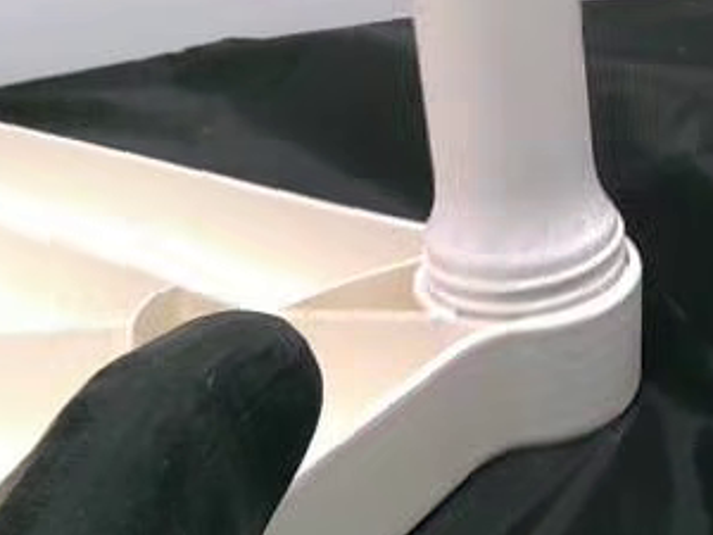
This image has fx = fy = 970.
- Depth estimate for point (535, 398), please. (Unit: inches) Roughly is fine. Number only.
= 9
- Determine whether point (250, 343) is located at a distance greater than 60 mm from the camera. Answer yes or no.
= yes
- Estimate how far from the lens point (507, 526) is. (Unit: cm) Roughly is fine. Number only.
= 22
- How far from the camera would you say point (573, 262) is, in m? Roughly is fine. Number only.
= 0.23
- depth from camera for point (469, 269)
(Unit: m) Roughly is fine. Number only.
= 0.23
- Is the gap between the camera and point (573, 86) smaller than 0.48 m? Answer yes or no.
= yes
